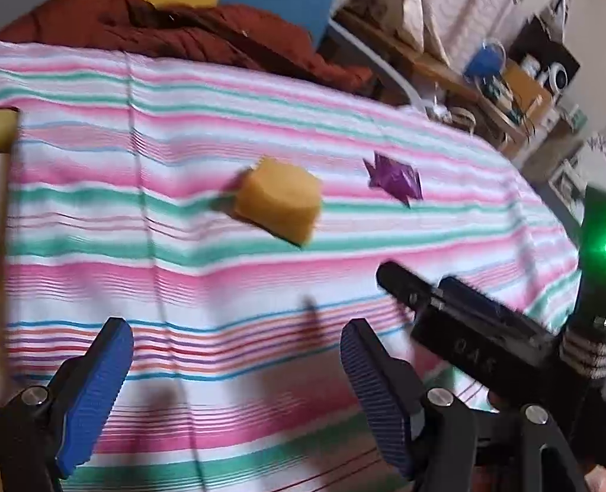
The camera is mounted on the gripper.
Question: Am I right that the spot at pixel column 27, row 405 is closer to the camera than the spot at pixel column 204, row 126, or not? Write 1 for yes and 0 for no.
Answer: 1

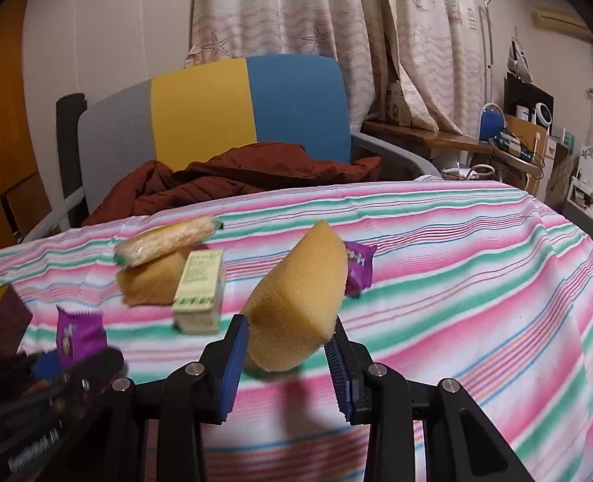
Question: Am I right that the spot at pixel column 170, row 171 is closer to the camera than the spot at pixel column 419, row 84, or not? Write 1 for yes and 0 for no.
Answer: 1

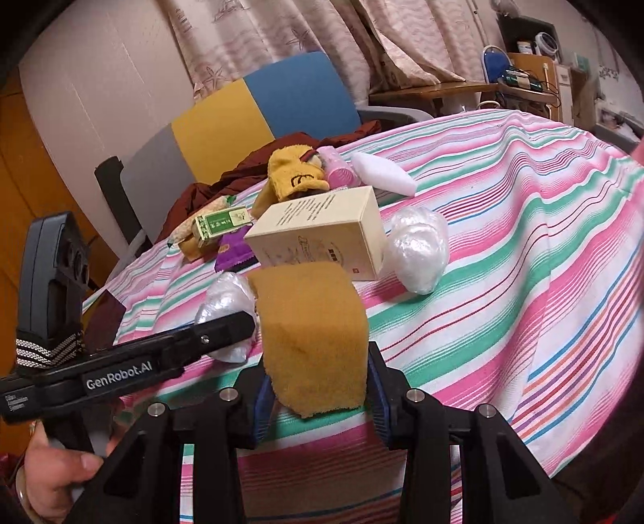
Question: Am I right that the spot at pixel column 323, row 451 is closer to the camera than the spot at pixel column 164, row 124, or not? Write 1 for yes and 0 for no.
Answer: 1

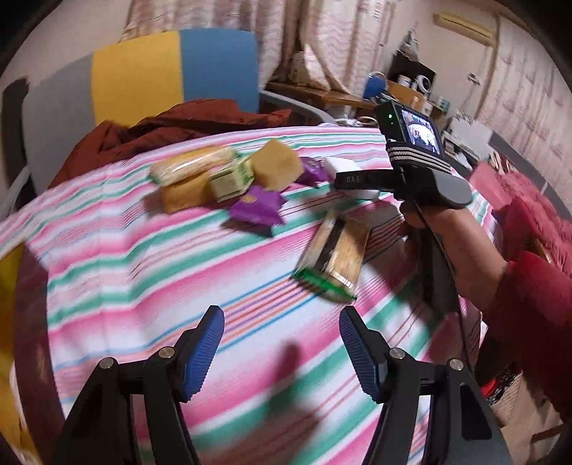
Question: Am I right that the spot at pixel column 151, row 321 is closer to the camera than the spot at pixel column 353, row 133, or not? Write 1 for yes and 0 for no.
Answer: 1

